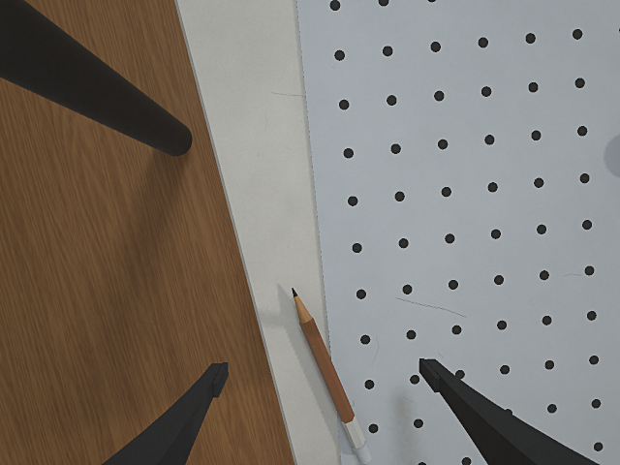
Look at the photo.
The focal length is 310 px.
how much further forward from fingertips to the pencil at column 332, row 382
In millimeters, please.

28 mm from the fingertips.

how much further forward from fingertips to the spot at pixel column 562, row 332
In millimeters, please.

36 mm from the fingertips.

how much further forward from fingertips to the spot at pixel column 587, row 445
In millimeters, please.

35 mm from the fingertips.

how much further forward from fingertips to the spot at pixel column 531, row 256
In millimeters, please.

36 mm from the fingertips.

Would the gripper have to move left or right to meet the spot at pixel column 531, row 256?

Right!

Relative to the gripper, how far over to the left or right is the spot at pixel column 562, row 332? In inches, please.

Just about 5.5 in right.

